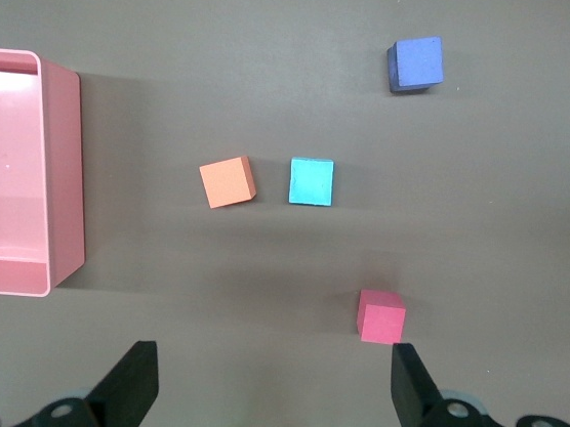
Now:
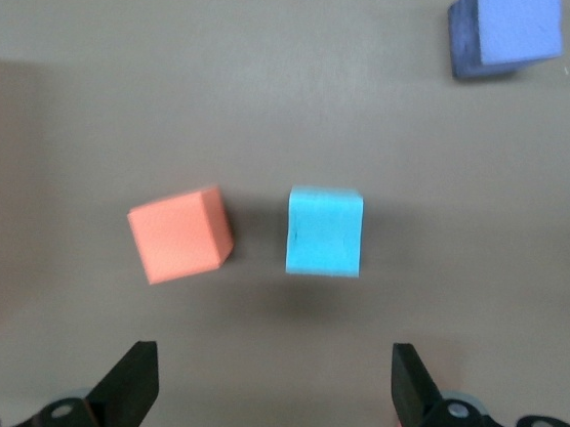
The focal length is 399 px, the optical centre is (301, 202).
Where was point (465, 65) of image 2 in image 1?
[394, 85]
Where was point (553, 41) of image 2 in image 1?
[438, 74]
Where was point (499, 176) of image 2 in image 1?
[418, 151]
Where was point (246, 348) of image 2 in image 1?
[263, 258]
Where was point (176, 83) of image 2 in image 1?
[224, 92]
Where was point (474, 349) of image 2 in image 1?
[404, 260]
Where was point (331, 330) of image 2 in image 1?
[316, 246]
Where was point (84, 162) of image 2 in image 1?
[166, 140]
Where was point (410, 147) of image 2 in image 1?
[364, 133]
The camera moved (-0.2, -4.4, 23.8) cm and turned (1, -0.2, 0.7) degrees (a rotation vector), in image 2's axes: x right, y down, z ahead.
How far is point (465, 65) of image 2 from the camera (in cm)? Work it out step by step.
In image 1: (394, 85)
Lens distortion: small
With the camera's turn undone = (394, 85) rotated by (-1, 0.2, -0.7) degrees = (394, 91)
Parallax in x = 394 - 465 = -71 px
Pixels from centre = 394 - 301 = 93 px
Depth = (focal length * move right - pixels from centre * move ahead) / parallax = (399 * (-0.2) - 93 * 23.8) / (-71) = (-79.8 - 2213.4) / (-71) = -2293.2 / (-71) = 32.3 cm
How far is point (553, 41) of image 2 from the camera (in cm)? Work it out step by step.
In image 1: (438, 74)
Lens distortion: small
With the camera's turn undone = (438, 74) rotated by (-1, 0.2, -0.7) degrees = (437, 80)
Parallax in x = 437 - 553 = -116 px
Pixels from centre = 437 - 301 = 136 px
Depth = (focal length * move right - pixels from centre * move ahead) / parallax = (399 * (-0.2) - 136 * 23.8) / (-116) = (-79.8 - 3236.8) / (-116) = -3316.6 / (-116) = 28.6 cm
